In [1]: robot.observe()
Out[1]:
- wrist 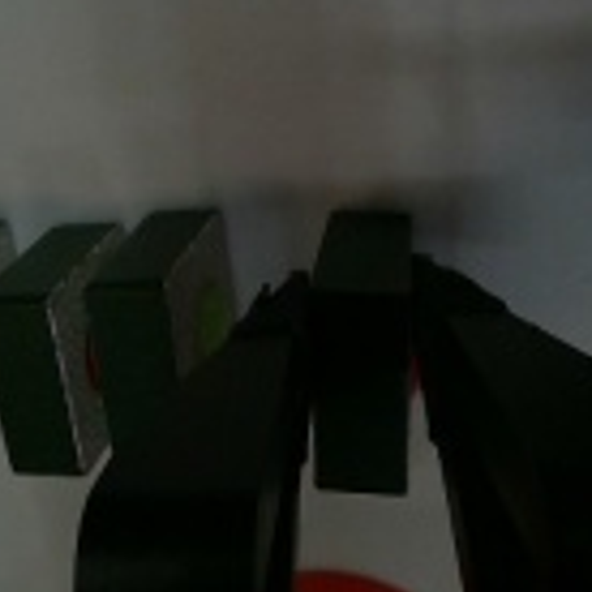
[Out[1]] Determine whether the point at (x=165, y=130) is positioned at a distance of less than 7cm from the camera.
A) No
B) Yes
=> A
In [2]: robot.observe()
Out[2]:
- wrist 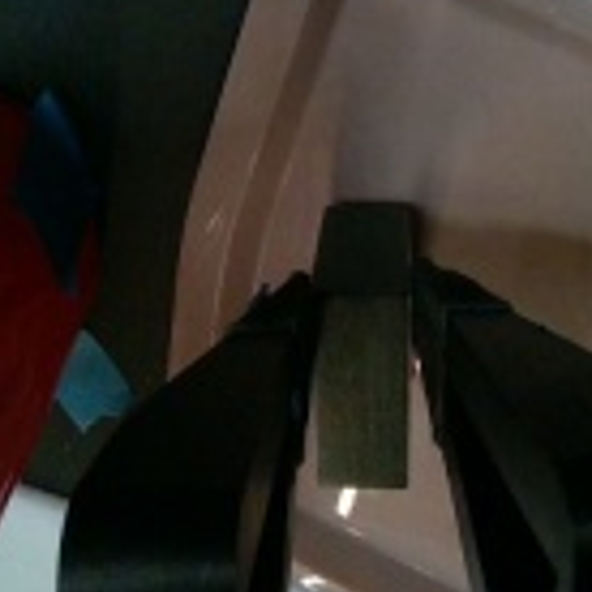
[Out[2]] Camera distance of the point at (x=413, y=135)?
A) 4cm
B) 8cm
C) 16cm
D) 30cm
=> C
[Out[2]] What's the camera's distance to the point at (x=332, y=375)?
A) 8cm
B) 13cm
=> B
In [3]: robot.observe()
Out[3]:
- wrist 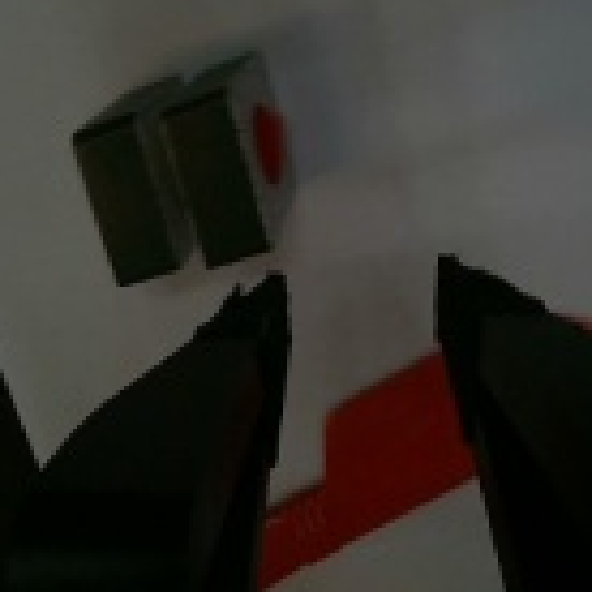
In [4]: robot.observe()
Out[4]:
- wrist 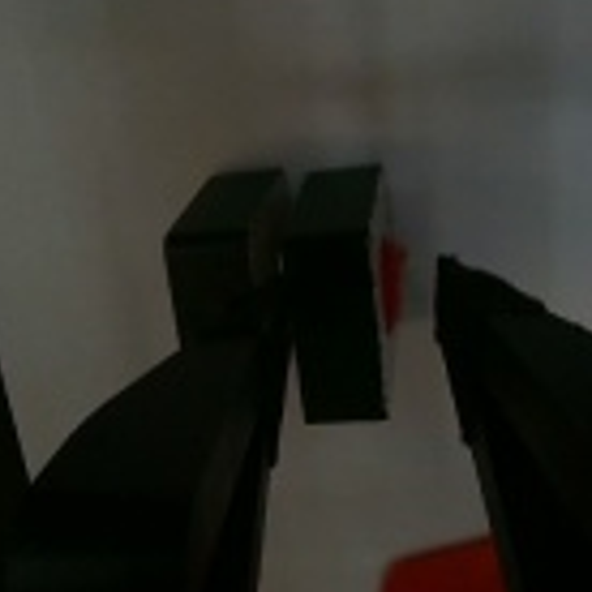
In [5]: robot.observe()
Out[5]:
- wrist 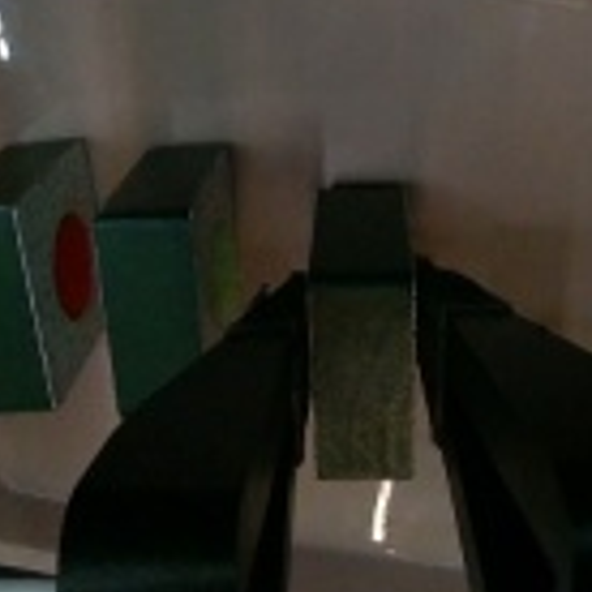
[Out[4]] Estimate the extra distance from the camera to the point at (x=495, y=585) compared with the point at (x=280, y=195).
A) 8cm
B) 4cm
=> B
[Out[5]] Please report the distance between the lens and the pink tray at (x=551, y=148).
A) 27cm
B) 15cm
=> B
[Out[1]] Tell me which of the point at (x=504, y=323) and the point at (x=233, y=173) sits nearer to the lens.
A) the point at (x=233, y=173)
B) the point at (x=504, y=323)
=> B
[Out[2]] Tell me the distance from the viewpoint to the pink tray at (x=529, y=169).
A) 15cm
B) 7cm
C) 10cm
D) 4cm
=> A
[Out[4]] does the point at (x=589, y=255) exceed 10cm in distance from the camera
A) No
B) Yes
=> B
